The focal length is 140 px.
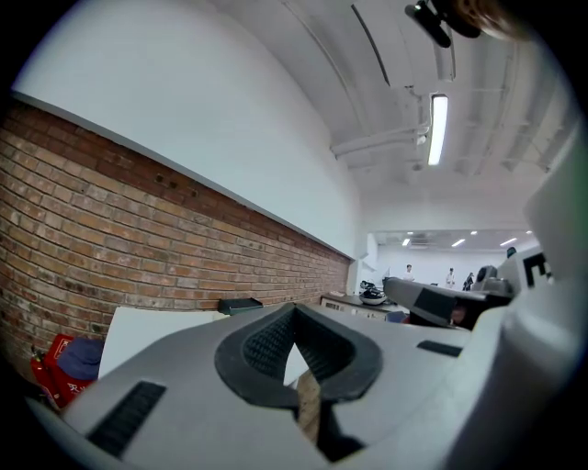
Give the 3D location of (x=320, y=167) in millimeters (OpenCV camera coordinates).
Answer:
(308, -789, 1530)

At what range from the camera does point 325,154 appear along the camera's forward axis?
167.6 centimetres

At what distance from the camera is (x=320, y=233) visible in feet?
4.84

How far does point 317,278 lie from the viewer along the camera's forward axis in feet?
5.70

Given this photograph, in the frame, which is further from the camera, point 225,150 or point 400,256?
point 400,256

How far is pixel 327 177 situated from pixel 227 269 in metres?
1.54

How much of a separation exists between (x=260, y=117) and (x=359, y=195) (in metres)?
3.16

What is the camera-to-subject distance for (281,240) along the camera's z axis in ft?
3.95

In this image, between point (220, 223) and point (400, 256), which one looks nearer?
point (220, 223)

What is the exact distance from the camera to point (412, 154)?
1.84 metres

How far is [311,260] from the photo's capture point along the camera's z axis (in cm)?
162.5

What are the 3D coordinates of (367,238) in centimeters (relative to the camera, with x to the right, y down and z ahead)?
(167.8, 9.0, 298.2)

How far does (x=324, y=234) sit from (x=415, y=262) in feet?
20.26

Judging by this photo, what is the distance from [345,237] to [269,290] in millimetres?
1619

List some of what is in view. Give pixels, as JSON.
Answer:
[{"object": "table", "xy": [156, 330]}]

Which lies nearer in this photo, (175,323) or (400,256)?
(175,323)

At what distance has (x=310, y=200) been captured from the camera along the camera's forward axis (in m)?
1.34

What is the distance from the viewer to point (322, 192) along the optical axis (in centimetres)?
153.3
